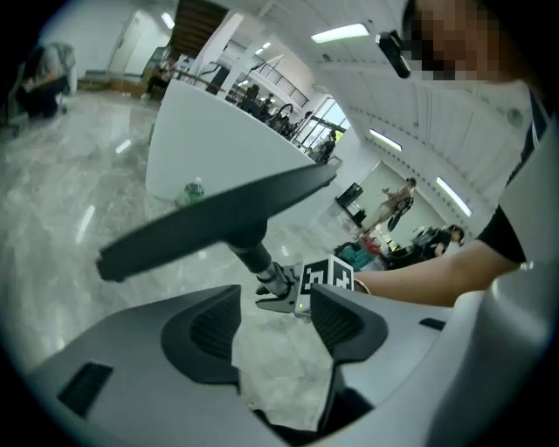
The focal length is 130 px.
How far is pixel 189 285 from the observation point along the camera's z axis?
44.6cm

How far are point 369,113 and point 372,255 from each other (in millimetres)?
4565

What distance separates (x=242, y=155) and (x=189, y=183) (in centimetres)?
32.3

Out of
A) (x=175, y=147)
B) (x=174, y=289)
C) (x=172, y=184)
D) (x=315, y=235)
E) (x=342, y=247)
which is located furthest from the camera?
(x=315, y=235)

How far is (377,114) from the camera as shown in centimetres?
272.9

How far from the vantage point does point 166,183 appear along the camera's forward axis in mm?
559

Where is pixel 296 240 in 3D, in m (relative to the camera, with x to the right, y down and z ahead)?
(0.156, 0.172, 1.200)

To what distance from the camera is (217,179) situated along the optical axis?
0.677 meters

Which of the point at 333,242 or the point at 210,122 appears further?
the point at 333,242

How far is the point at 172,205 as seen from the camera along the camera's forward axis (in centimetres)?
62.8

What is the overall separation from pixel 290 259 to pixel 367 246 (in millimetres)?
925

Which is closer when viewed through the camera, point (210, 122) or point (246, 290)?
point (210, 122)

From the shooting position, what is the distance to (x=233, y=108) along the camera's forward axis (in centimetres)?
44.2

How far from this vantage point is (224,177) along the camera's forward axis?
2.256ft

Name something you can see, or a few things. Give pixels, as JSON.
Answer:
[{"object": "nozzle", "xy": [210, 217]}]

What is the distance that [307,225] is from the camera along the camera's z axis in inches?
60.69

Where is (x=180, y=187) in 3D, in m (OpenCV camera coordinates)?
(-0.542, -0.190, 0.612)

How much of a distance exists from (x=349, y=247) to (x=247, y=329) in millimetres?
1346
